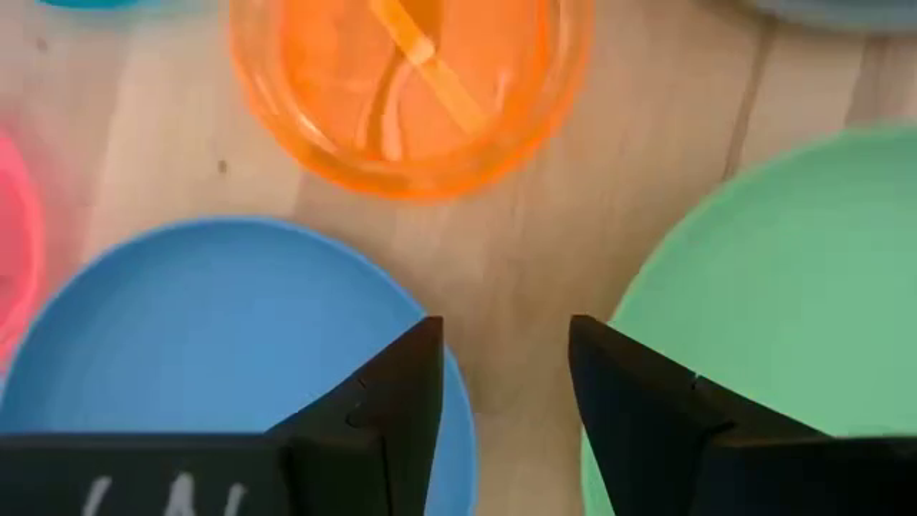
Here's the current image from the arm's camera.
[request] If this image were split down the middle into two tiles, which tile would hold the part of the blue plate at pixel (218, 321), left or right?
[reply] Left.
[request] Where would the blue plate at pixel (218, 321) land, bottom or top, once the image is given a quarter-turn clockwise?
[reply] Top.
